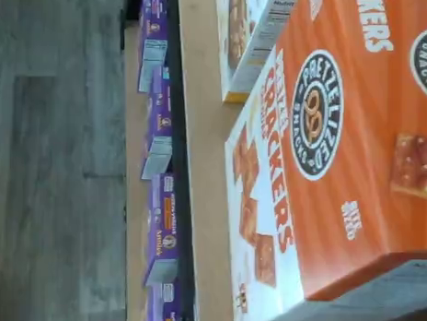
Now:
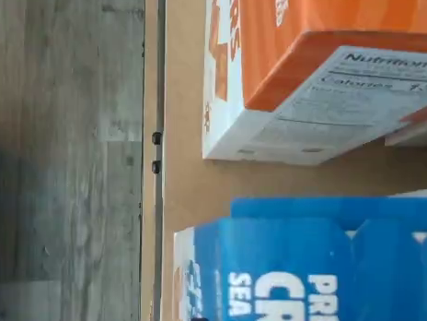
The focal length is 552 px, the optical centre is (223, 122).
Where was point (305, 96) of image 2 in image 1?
[366, 290]
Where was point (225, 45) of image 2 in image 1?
[268, 237]
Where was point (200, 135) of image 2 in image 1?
[231, 315]
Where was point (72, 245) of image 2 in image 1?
out of view
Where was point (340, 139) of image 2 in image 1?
[377, 317]
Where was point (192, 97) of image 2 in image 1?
[222, 277]
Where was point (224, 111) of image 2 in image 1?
[271, 297]
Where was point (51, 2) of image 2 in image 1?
[33, 172]
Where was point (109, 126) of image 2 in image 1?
[89, 296]
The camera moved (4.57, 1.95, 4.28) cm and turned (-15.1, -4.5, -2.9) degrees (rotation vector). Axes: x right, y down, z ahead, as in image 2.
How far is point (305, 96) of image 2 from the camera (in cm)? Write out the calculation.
In image 1: (366, 290)
Lens distortion: small
Without the rotation = (366, 290) rotated by (15.1, 4.5, 2.9) degrees = (401, 149)
Disparity in x = 401 − 305 = 96 px
Pixels from centre = 401 − 223 = 178 px
Depth = (focal length × move right − pixels from centre × move ahead) / disparity = (552 × 4.57 − 178 × 4.28) / 96 = (2522.64 − 761.84) / 96 = 1760.8 / 96 = 18.3 cm
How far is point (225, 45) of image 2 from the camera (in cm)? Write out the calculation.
In image 1: (268, 237)
Lens distortion: small
Without the rotation = (268, 237) rotated by (15.1, 4.5, 2.9) degrees = (309, 93)
Disparity in x = 309 − 225 = 84 px
Pixels from centre = 309 − 223 = 86 px
Depth = (focal length × move right − pixels from centre × move ahead) / disparity = (552 × 4.57 − 86 × 4.28) / 84 = (2522.64 − 368.08) / 84 = 2154.56 / 84 = 25.6 cm
